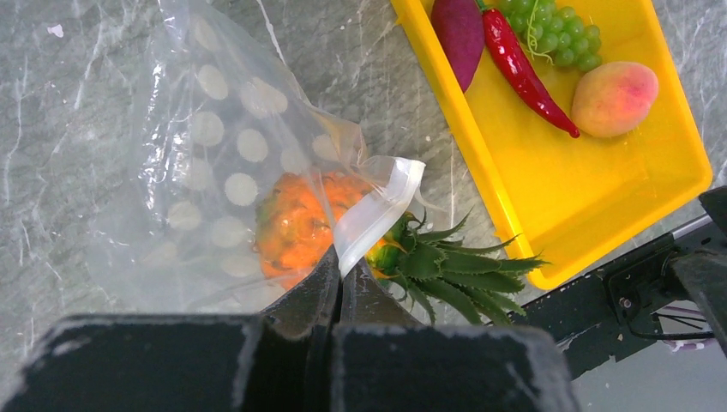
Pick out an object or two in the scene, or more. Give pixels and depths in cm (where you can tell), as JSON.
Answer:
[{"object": "orange pineapple", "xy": [296, 222], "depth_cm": 23.0}, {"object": "clear zip-top bag", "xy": [213, 163]}]

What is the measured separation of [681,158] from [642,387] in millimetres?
296

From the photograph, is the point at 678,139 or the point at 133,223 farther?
the point at 678,139

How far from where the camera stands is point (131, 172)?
34.6 centimetres

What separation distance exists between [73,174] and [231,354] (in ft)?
1.31

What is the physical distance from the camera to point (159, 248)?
1.172 ft

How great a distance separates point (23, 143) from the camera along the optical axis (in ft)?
1.07

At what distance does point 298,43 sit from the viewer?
0.37m

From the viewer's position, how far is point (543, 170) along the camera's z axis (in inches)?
17.03

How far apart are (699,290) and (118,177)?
0.42 meters

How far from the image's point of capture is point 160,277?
1.185ft

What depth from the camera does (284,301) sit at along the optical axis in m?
0.09

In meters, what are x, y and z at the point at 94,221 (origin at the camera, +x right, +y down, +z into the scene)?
(-0.250, 0.013, 0.342)

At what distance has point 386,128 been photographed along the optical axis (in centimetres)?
39.3

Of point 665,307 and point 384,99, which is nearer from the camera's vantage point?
point 384,99

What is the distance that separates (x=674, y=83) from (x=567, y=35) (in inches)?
4.91

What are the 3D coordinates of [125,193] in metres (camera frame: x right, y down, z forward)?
(-0.223, -0.014, 0.346)

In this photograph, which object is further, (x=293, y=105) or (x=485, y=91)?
(x=485, y=91)
